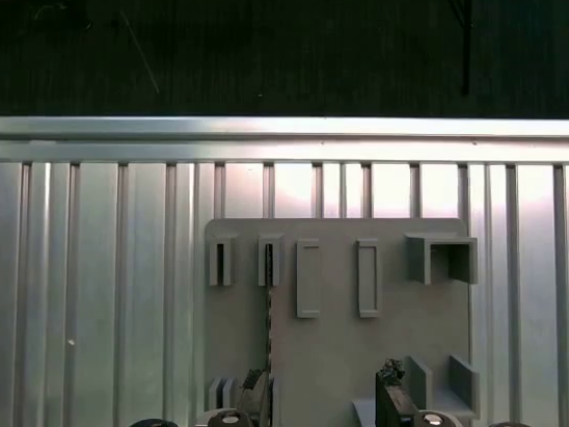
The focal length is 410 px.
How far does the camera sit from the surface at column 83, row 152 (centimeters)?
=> ~33.6 centimeters
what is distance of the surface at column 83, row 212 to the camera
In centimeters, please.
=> ~33.5 centimeters
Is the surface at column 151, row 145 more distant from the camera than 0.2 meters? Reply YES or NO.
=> YES
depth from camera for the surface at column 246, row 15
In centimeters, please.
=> ~114.7 centimeters
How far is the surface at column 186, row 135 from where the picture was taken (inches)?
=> ~13.2 inches
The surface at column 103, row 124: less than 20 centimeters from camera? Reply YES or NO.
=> NO
